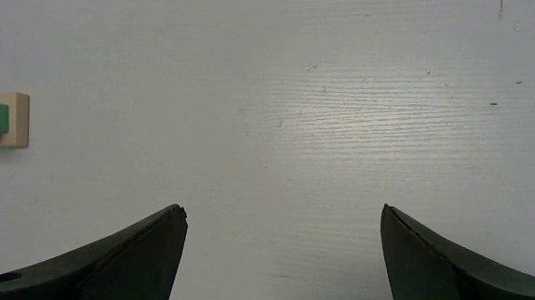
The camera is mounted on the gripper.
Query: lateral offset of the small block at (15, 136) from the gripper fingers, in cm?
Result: It's 31.0cm left.
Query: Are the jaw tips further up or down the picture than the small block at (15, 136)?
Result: The jaw tips are further down in the picture.
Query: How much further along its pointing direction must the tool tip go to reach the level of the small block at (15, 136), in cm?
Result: About 20.2cm.
